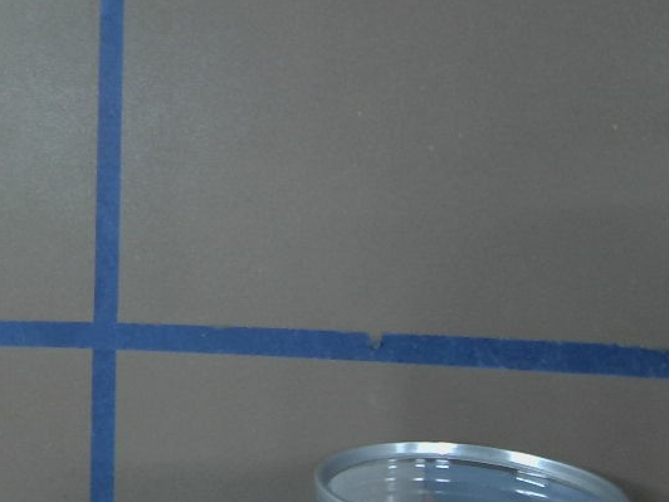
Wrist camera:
The z-distance from the camera to the point at (120, 369) is 219 mm.
The point at (191, 340) is at a depth of 213 mm.
distance from the point at (120, 369) to the point at (146, 259) is roughly 43 mm
